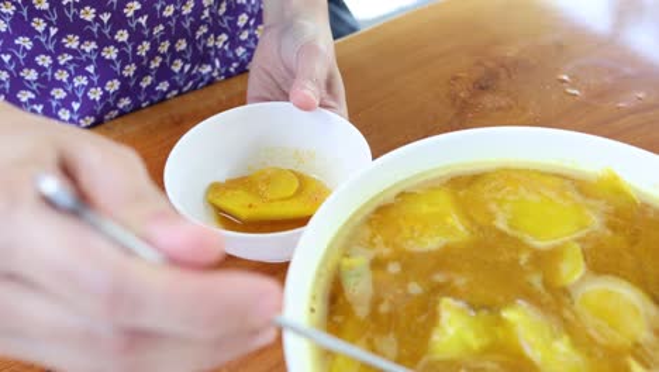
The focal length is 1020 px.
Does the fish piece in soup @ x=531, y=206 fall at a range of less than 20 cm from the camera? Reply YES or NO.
NO
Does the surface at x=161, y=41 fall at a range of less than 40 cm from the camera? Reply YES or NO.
NO
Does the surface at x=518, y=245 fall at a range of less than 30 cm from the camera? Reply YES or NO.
NO
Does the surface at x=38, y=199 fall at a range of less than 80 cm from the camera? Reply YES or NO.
YES
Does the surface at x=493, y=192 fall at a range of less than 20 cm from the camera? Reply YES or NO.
NO
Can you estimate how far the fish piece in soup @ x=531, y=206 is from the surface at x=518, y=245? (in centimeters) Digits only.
2
